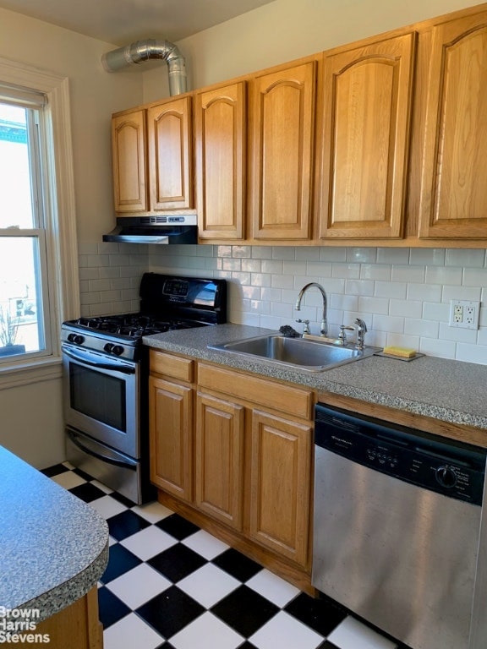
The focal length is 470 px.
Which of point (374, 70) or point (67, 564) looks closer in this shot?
point (67, 564)

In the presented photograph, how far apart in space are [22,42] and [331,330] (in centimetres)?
234

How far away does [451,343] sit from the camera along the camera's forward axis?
2.03 meters

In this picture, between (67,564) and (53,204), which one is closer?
(67,564)

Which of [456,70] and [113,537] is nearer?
[456,70]

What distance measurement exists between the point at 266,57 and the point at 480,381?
196 centimetres

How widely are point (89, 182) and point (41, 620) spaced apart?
278 cm

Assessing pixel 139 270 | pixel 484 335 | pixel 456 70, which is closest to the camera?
pixel 456 70

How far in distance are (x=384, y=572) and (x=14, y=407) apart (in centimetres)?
224

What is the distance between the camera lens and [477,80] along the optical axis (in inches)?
61.9

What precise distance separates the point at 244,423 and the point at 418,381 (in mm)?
764

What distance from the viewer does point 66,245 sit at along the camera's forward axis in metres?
2.91

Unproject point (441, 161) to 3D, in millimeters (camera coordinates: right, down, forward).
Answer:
(716, -588, 1686)

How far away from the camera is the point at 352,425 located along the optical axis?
1.67 metres

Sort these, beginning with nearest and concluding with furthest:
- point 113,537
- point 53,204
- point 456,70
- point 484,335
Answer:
point 456,70, point 484,335, point 113,537, point 53,204

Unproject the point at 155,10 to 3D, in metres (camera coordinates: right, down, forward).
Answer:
(-0.48, -1.69, 2.52)

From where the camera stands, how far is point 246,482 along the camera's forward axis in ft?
6.89

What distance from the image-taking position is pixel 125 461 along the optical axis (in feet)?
8.44

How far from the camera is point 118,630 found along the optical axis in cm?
174

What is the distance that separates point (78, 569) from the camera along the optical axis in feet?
2.42

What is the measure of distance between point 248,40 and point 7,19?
131 cm

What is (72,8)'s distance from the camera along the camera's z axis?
2502 millimetres

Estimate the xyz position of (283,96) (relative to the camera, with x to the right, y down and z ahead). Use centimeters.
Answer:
(18, -103, 211)
